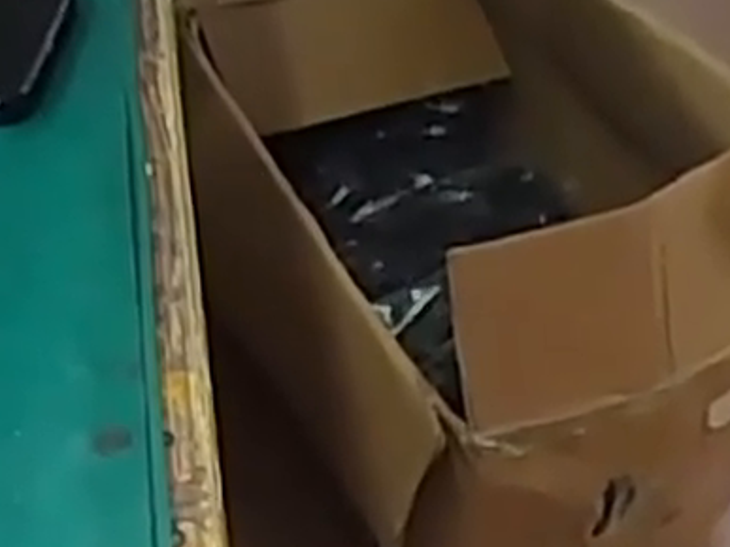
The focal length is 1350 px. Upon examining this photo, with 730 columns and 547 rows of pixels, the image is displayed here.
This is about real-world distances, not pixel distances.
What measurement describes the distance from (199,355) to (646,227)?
1.928 ft

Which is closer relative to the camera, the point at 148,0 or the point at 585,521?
the point at 148,0

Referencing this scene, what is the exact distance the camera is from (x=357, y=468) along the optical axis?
3.407 feet

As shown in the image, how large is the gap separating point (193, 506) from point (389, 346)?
26.40 inches

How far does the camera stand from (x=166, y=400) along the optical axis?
37.1 cm

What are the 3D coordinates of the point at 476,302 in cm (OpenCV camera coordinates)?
(7.4, 2.0, 89.8)

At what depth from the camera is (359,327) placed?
1033 millimetres

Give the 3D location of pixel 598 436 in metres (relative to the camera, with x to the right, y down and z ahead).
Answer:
(0.170, 0.119, 0.978)

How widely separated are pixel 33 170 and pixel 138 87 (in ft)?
0.188

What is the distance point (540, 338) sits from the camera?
3.019 feet

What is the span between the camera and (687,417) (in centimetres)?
101.0

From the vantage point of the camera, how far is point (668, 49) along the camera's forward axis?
105.3cm

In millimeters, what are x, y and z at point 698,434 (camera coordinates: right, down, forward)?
(256, 124, 1031)

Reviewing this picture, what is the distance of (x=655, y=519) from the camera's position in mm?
1086

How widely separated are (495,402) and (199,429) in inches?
23.20

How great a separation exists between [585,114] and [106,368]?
104.6cm

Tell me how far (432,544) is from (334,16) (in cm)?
53.7

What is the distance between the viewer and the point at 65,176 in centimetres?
43.2

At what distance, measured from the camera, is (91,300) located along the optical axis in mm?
395
